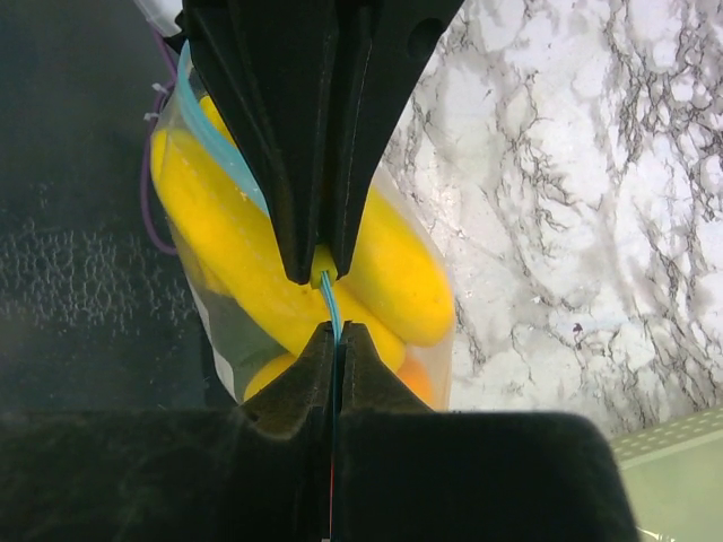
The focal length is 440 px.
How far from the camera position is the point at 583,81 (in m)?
0.455

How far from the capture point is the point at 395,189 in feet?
1.487

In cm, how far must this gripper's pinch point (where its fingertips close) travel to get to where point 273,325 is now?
3.8

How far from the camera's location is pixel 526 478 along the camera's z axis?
1.17 inches

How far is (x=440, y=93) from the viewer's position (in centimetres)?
46.5

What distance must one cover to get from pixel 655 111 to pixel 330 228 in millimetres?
464

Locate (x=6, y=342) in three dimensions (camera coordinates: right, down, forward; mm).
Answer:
(-377, 72, 459)

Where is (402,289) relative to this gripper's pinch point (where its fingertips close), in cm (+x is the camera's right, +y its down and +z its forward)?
(2.1, -1.3, 2.8)

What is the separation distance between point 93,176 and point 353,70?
49.0 cm

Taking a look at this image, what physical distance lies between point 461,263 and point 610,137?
20.0cm

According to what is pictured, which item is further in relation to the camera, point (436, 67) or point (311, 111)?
point (436, 67)

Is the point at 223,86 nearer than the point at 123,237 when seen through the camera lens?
Yes

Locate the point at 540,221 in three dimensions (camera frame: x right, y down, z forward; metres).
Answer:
(0.173, -0.052, 0.436)

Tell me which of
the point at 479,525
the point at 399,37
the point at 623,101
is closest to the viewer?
the point at 479,525

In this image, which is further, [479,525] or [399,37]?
[399,37]

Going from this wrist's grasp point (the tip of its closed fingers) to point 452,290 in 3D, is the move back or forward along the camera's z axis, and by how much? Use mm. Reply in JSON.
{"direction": "forward", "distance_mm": 284}

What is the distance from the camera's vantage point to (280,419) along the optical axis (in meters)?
0.071

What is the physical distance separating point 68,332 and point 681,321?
0.609 m

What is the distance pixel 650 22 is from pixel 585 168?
0.178 meters

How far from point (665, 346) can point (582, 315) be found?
0.263 ft

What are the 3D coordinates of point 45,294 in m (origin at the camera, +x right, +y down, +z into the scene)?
(-0.338, 0.021, 0.464)

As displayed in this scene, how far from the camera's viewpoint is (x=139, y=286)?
45.7cm

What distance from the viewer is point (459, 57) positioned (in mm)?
470

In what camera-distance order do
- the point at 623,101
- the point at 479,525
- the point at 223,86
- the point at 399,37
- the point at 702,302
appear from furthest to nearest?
the point at 623,101 > the point at 702,302 > the point at 223,86 > the point at 399,37 > the point at 479,525

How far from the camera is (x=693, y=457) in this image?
0.392 metres

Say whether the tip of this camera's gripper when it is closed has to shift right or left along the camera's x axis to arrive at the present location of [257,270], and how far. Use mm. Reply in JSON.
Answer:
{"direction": "left", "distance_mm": 35}

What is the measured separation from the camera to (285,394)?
0.085 m
